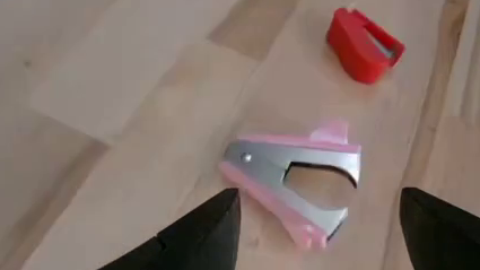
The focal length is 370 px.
> In the approach direction, what's the distance between the fingertips and the pink stapler remover?
[A] 193 millimetres [B] 51 millimetres [C] 99 millimetres
[B]
> From the jaws, how far left or right is the pink stapler remover?
[A] 25 millimetres right [B] 25 millimetres left
[B]
